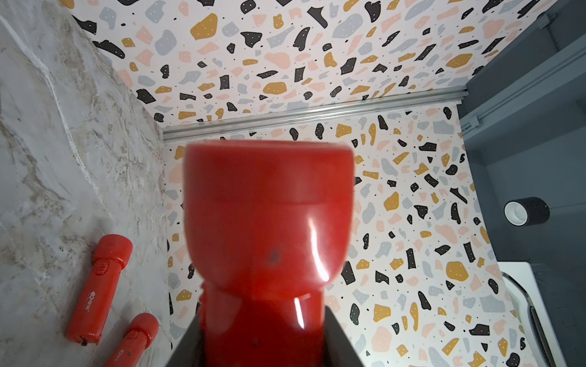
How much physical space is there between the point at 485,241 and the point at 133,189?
977 mm

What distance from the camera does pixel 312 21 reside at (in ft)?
1.660

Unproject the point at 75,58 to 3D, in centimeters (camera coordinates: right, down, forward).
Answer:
(-31.0, -16.7, 33.1)

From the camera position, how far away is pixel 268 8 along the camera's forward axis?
1.487ft

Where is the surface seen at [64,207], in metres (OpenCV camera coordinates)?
(-0.276, 0.027, 0.286)

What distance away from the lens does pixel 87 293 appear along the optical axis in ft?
0.948

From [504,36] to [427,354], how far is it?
786 mm

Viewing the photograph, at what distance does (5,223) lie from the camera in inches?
8.23

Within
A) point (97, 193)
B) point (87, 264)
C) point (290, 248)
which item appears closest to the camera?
point (290, 248)

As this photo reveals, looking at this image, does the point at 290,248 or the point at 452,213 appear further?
the point at 452,213

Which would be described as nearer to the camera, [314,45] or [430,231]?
[314,45]

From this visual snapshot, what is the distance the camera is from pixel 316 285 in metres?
0.068

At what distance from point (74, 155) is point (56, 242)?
109 millimetres

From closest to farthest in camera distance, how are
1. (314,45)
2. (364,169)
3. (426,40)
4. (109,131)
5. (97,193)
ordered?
1. (97,193)
2. (109,131)
3. (314,45)
4. (426,40)
5. (364,169)

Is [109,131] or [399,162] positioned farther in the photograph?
[399,162]

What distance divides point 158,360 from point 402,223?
2.328ft

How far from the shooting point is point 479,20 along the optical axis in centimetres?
62.6

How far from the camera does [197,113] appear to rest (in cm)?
70.1

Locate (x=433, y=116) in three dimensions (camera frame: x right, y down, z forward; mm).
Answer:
(448, -204, 911)

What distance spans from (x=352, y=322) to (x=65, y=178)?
72.2 cm

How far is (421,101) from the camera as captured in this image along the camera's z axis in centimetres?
88.7

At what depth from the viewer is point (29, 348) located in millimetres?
223

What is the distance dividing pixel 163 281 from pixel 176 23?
508 mm
